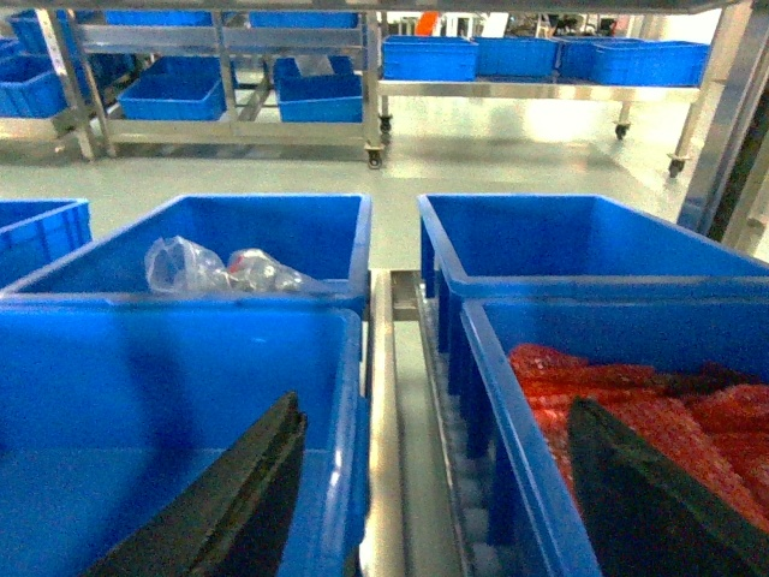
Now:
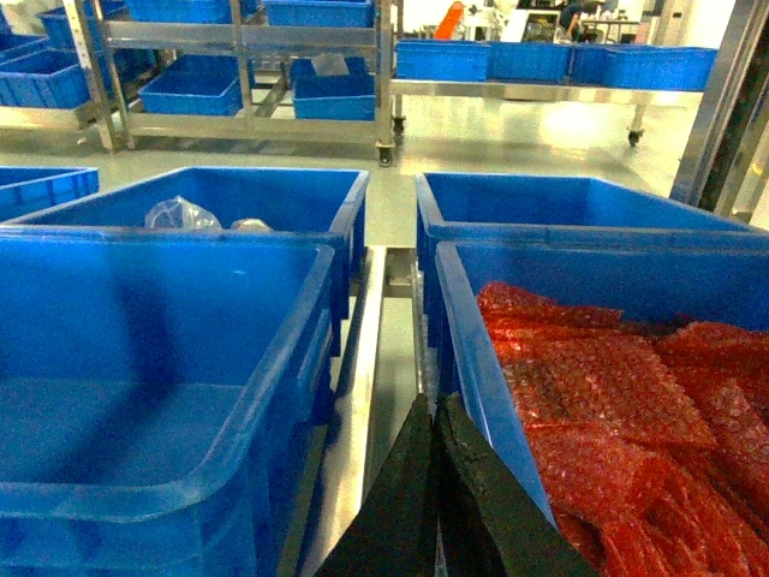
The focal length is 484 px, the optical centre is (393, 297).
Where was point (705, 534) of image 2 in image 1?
out of view
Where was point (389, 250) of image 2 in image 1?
[393, 273]
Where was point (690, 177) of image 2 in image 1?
[700, 197]
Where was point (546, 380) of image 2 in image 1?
hidden
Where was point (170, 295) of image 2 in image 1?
[186, 364]
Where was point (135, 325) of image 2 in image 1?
[150, 395]
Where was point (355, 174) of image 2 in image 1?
[357, 200]
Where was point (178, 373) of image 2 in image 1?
[196, 440]
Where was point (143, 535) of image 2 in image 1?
out of view
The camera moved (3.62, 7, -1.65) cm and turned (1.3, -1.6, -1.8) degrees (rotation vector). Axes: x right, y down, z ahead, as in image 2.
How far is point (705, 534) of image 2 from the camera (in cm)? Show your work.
In image 1: out of view, so can't triangulate
Estimated depth ≈ 26.9 cm
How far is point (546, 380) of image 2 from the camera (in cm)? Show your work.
In image 1: hidden, so can't triangulate
Estimated depth ≈ 38.3 cm
